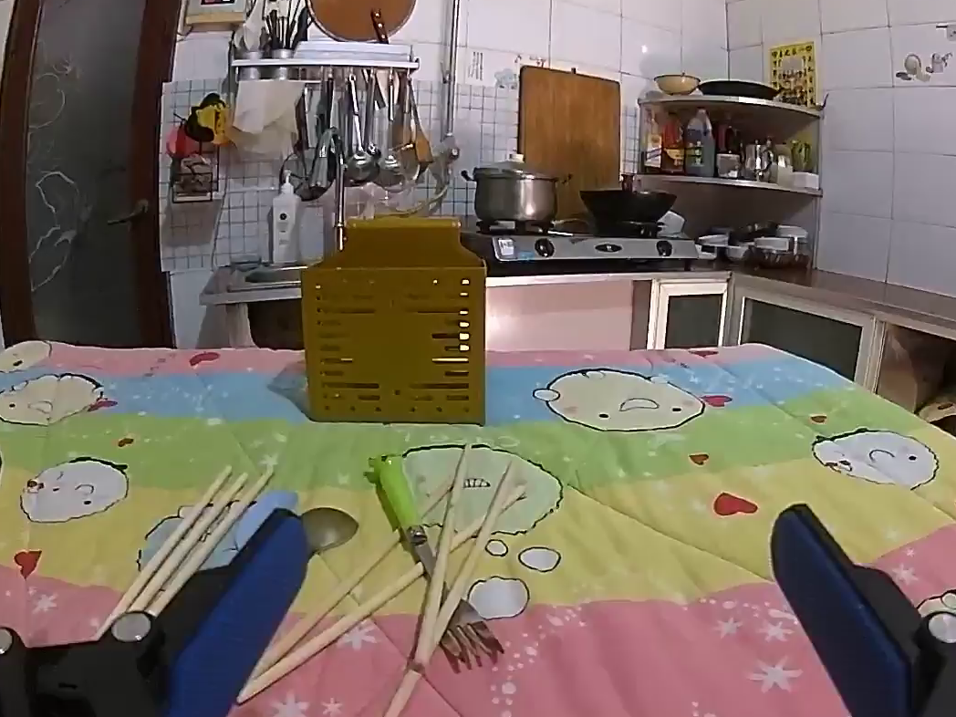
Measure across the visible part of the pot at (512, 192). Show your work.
Real span ~ 23.1 cm
Edges: (475, 191), (555, 191)
Apparent span = 555 - 475 = 80 px
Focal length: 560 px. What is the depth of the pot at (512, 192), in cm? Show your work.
Depth = focal length * real span / apparent span = 560 * 23.1 / 80 = 161.7 cm
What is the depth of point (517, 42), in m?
1.83
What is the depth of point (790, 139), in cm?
201.1
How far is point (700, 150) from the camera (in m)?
2.06
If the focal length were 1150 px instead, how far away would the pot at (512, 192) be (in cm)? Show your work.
Depth = focal length * real span / apparent span = 1150 * 23.1 / 80 = 332.1 cm
